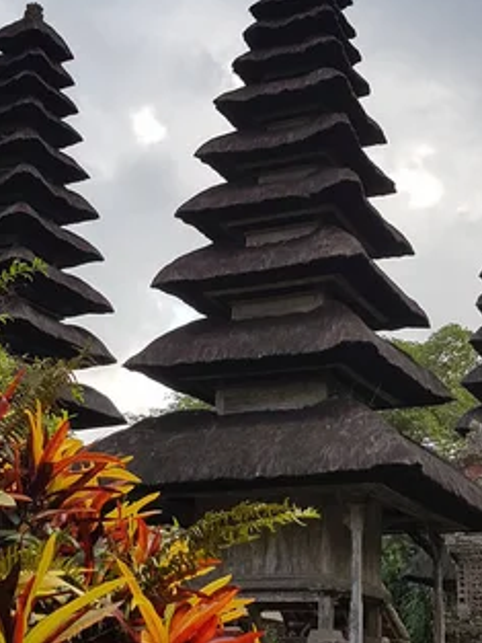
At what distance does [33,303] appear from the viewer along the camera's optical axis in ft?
80.5

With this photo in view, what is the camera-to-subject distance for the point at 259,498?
49.9 ft

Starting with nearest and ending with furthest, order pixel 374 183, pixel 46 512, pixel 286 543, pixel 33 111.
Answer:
pixel 46 512, pixel 286 543, pixel 374 183, pixel 33 111

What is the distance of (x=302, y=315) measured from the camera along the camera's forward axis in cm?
1650

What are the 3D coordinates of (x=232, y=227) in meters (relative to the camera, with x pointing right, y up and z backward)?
(-0.14, 1.59, -18.18)

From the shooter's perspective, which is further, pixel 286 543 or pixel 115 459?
pixel 286 543

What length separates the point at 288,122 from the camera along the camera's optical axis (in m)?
18.7

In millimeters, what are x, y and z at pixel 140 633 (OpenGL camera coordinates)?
(-231, -716, -2447)

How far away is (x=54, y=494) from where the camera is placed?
2.90 metres

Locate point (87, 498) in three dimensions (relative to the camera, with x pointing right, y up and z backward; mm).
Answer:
(-422, -484, -2936)

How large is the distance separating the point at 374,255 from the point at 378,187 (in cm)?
128

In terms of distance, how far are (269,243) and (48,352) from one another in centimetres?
803

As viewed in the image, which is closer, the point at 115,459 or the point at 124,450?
the point at 115,459

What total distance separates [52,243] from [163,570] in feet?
76.3

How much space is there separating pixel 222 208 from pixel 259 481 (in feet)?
17.2

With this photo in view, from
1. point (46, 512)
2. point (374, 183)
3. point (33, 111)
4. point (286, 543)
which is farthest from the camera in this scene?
point (33, 111)

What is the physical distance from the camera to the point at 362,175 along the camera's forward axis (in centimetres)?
1918

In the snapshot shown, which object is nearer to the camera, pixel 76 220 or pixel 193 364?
pixel 193 364

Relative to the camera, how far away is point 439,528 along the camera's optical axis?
17737mm

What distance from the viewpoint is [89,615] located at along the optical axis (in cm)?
227

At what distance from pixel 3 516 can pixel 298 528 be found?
13136mm

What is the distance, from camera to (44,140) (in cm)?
2639

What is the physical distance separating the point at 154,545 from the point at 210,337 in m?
13.9
